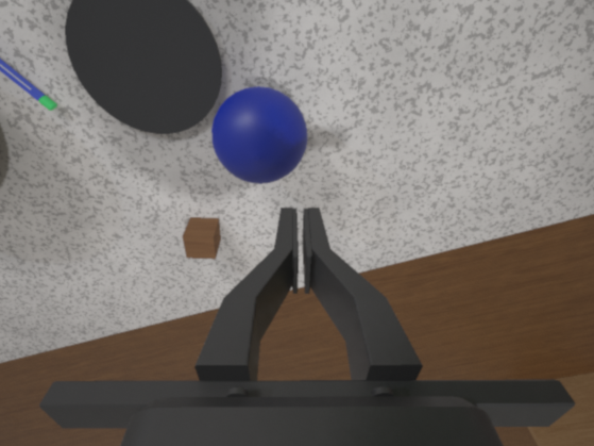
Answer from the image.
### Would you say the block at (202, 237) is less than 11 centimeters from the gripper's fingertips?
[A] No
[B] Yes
A

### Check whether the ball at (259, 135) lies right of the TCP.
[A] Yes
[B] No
B

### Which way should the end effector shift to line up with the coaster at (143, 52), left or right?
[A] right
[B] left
B

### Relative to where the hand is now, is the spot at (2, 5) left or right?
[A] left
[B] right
A

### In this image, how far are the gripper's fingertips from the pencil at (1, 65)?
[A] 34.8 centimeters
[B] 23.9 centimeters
B

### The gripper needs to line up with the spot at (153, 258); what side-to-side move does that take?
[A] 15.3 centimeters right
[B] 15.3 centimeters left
B

